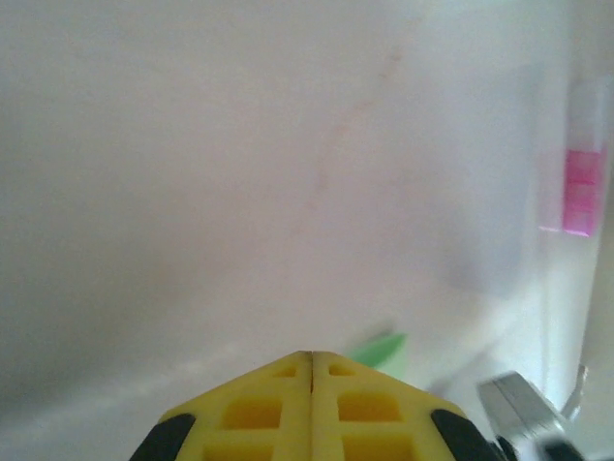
Of the spot at pixel (519, 360) and the spot at pixel (370, 283), the camera is farther from the spot at pixel (519, 360).
The z-distance from the camera to the spot at pixel (585, 207) is 36.2 cm.
The spot at pixel (585, 207) lies at a distance from the spot at pixel (46, 129) of about 42.9 cm.
The image puts the spot at pixel (475, 390) at a depth of 28.1 cm.
The spot at pixel (304, 325) sits 14.2 cm from the camera.
Measured point to point, the spot at pixel (475, 390) and the spot at pixel (421, 96) are 22.3 cm apart.
In camera coordinates, the spot at pixel (46, 129) has a depth of 7.8 cm.
The estimated depth of the spot at pixel (421, 96) from the camera is 16.9 cm.
